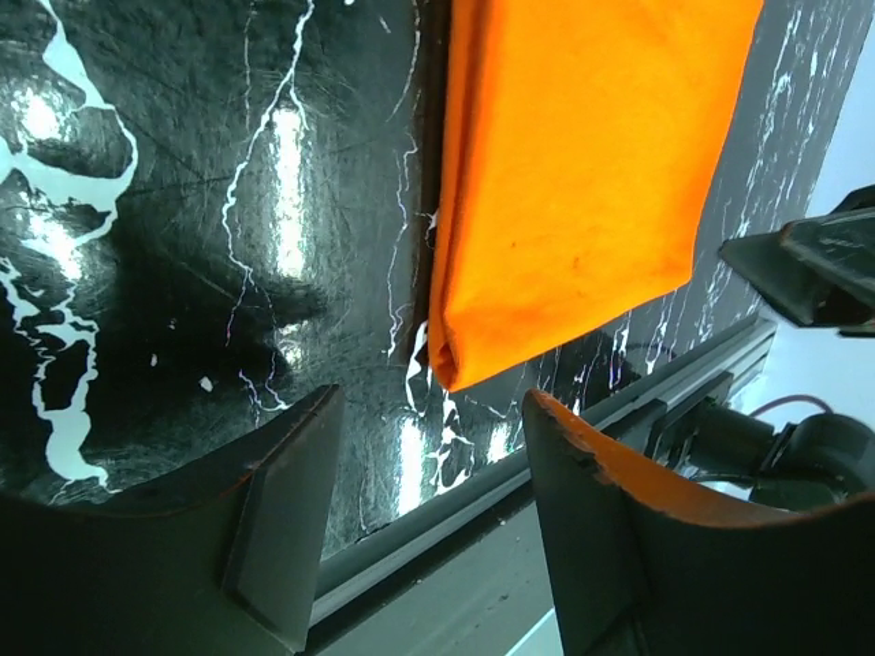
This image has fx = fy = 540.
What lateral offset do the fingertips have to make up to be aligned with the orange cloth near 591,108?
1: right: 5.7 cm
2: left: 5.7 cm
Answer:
1
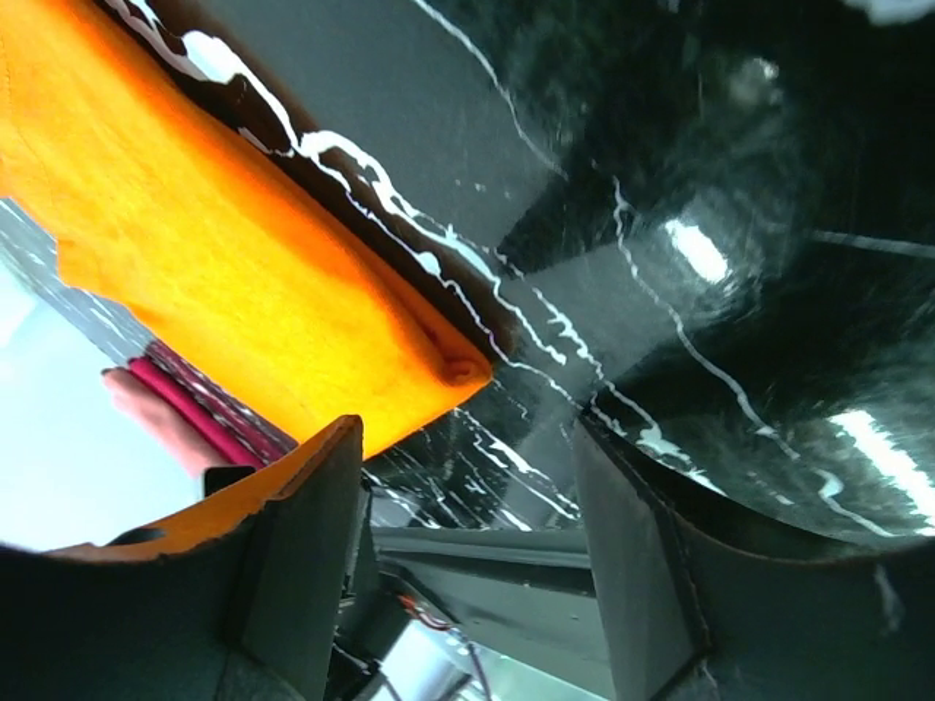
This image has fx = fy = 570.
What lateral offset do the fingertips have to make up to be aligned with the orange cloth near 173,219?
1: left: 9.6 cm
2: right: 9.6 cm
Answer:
1
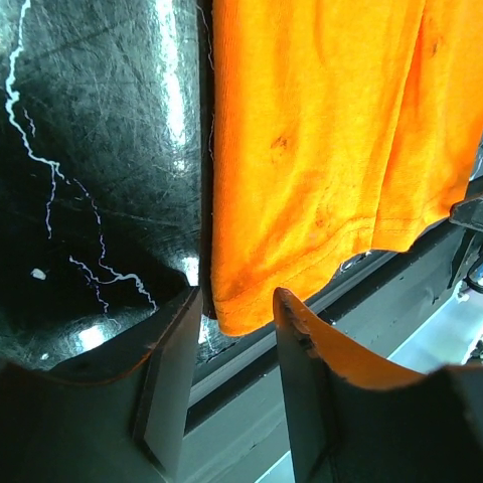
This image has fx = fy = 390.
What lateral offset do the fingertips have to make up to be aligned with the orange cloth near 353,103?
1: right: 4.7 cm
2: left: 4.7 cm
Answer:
1
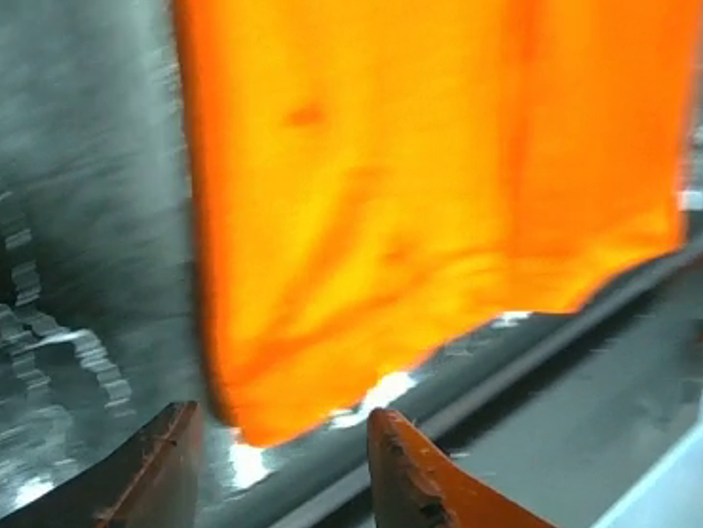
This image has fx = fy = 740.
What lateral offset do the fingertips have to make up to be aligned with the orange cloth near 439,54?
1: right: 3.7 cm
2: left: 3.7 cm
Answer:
1
